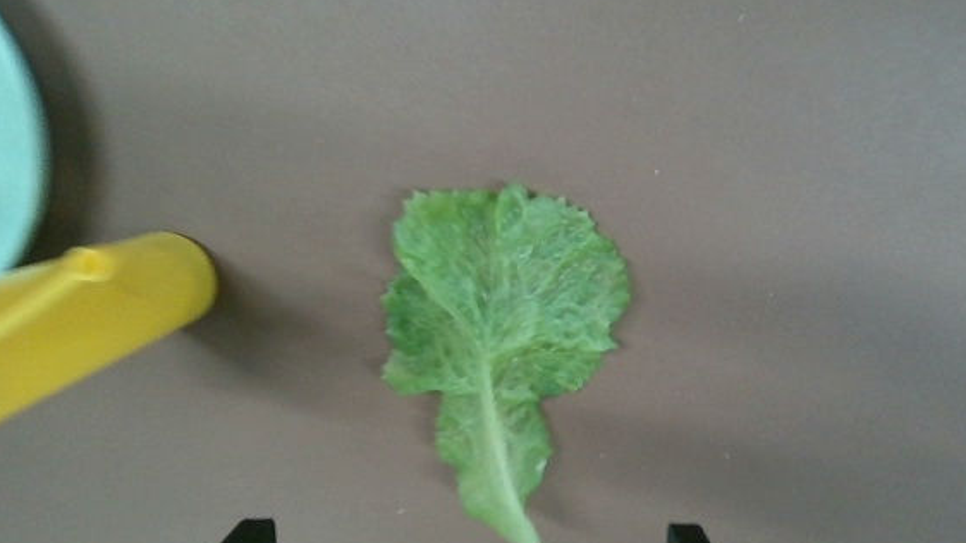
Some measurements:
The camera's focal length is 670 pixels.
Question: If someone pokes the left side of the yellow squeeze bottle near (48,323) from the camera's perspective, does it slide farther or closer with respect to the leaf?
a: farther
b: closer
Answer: b

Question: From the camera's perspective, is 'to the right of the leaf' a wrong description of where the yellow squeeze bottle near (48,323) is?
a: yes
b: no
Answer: a

